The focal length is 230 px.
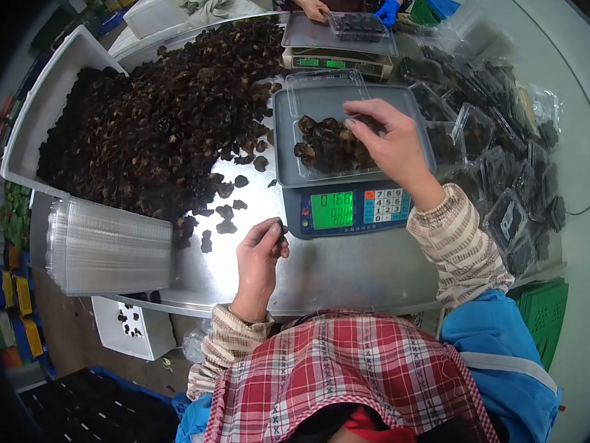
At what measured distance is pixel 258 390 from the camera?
0.611 ft

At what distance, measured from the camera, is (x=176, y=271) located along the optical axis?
0.555m

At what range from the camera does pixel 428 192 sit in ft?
0.800

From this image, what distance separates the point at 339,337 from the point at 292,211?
0.296 m

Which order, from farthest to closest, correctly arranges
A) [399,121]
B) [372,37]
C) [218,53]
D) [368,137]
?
[218,53]
[372,37]
[368,137]
[399,121]

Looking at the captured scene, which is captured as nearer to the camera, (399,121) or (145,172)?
(399,121)

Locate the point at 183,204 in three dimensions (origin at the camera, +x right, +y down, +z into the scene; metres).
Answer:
(-0.293, -0.044, 0.540)

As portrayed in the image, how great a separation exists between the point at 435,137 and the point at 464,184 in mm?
167

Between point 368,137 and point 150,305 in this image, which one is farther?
point 150,305

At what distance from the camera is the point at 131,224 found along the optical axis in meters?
0.388

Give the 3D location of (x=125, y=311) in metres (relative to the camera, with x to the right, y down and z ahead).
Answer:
(-1.282, 0.657, 1.235)

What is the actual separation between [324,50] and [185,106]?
1.417 ft

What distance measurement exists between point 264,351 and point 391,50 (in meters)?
0.776

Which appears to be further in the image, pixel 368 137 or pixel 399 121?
pixel 368 137

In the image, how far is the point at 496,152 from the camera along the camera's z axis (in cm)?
44.3

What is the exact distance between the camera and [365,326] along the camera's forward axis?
0.260 m

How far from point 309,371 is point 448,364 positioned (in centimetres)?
13.6

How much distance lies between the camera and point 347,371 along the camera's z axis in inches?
6.88

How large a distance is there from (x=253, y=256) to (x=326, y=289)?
25.3cm

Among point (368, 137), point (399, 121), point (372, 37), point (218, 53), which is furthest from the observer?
point (218, 53)

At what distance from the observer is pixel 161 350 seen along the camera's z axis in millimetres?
1033

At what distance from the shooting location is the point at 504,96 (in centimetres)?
42.9

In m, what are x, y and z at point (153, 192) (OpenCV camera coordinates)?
(-0.363, -0.074, 0.496)
